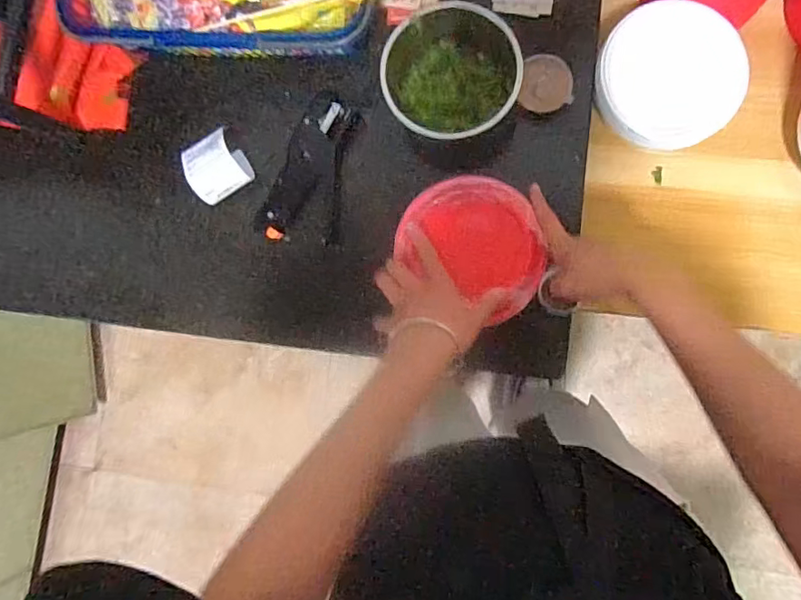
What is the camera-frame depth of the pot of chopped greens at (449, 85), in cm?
58.9
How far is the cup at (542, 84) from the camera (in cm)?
60.6
